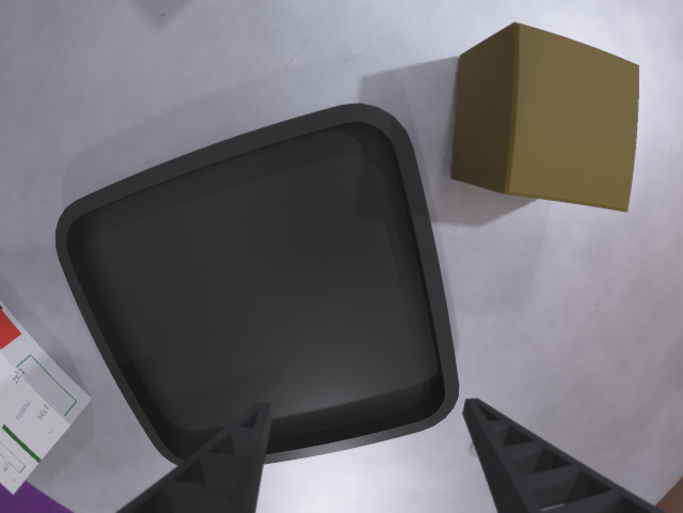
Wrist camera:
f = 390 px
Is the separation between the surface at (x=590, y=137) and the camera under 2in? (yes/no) No.
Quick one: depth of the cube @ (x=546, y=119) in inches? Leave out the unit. 3.9
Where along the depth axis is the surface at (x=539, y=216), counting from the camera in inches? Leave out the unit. 6.3
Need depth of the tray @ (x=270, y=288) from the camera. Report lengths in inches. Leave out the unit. 6.4
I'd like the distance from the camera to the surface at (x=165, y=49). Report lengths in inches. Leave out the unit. 5.3
